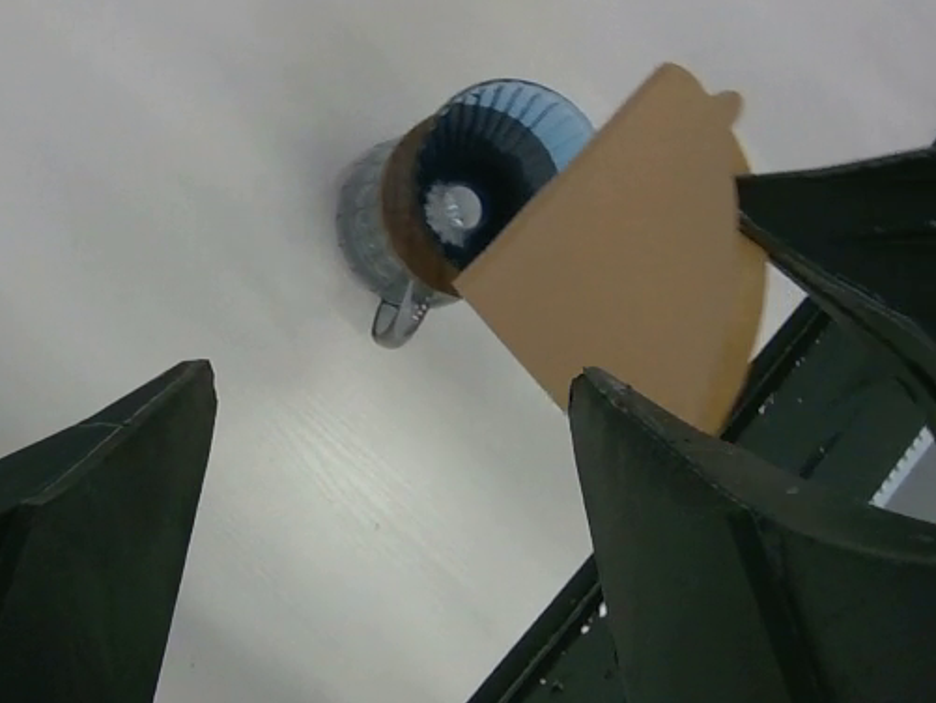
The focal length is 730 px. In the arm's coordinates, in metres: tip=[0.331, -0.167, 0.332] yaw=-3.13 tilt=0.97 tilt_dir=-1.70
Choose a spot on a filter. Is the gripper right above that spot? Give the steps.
Filter: pixel (626, 272)
Spot straight below the gripper: (288, 366)
Offset right in the image ≈ 0.092 m
Offset up in the image ≈ 0.034 m
Image right, in the arm's axes = (cos(yaw), sin(yaw)) = (cos(-3.13), sin(-3.13)) = (-1.000, -0.012)
Image up, in the arm's axes = (-sin(yaw), cos(yaw)) = (0.012, -1.000)
Move = offset right × image right + offset up × image up = 0.092 × (-1.000, -0.012) + 0.034 × (0.012, -1.000) = (-0.092, -0.035) m
Target = tip + move = (0.331, -0.167) + (-0.092, -0.035) = (0.239, -0.202) m
Distance to move = √((-0.092)² + (-0.035)²) = 0.098 m
Lined up (within 0.02 m)? 0.098 ≥ 0.02, so no
